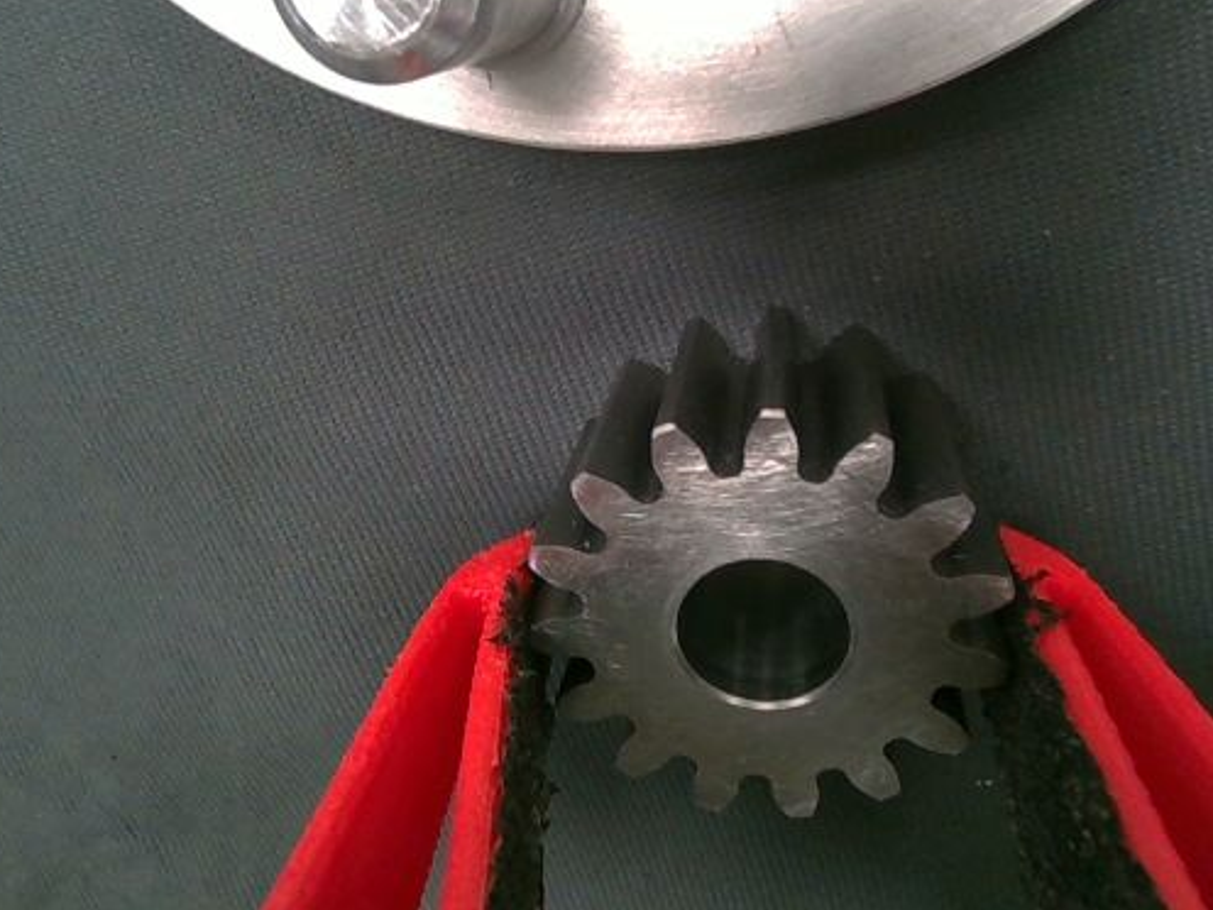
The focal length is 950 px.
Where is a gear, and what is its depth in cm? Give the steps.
Location: (747, 546)
Edges: (544, 648), (968, 497)
Apparent size = sqrt((968 - 544)^2 + (648 - 497)^2) = 450 px
True size: about 3.9 cm
Distance from the camera = focal length * true size / apparent size = 950 * 3.9 / 450 = 8.2 cm
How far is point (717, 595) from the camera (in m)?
0.09
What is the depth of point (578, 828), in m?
0.12
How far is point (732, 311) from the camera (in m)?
0.09
